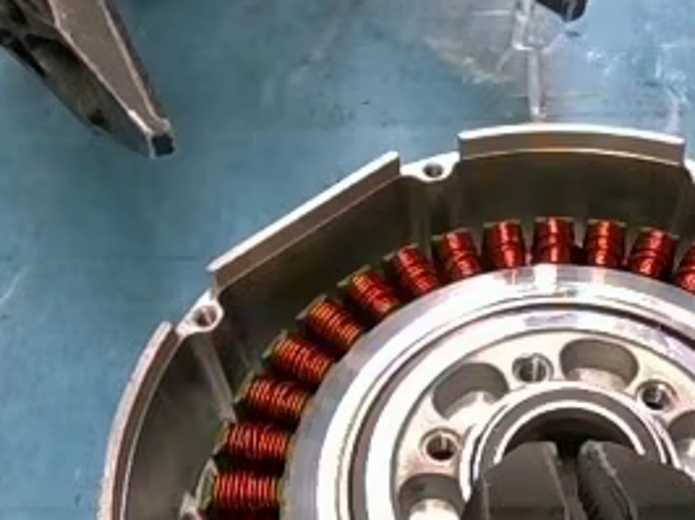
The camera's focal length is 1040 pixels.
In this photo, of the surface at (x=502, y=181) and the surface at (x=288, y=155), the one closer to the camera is the surface at (x=502, y=181).
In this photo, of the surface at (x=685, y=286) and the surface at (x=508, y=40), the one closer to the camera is the surface at (x=685, y=286).
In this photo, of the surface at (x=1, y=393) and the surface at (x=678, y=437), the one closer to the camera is the surface at (x=678, y=437).
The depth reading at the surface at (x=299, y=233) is 0.126 m.
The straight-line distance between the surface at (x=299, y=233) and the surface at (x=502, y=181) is 0.027 m.
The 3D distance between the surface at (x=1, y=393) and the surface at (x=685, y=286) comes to 0.105 m.
